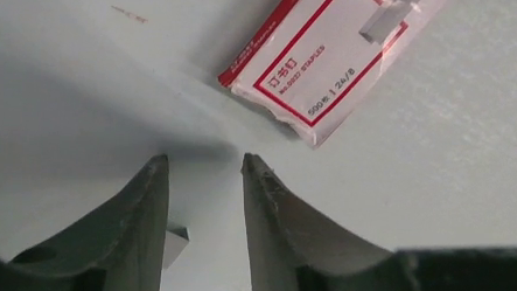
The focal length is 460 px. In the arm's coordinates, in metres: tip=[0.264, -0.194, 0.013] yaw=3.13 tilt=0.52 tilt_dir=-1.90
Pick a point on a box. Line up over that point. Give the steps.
Box: at (337, 40)
Spot straight below the gripper: (205, 151)
Error right in the picture: about 0.037 m
Error up in the picture: about 0.039 m
Picture right, in the arm's axes = (cos(yaw), sin(yaw)) = (cos(3.13), sin(3.13)) = (-1.000, 0.012)
Picture up, in the arm's axes = (-sin(yaw), cos(yaw)) = (-0.012, -1.000)
Move = error right * picture right + error up * picture up = 0.037 * (-1.000, 0.012) + 0.039 * (-0.012, -1.000) = (-0.037, -0.039) m
Target = tip + move = (0.264, -0.194) + (-0.037, -0.039) = (0.227, -0.233) m
Length of the move = sqrt((-0.037)^2 + (-0.039)^2) = 0.054 m
Lined up before moving (within 0.02 m)? 0.054 >= 0.02, so no
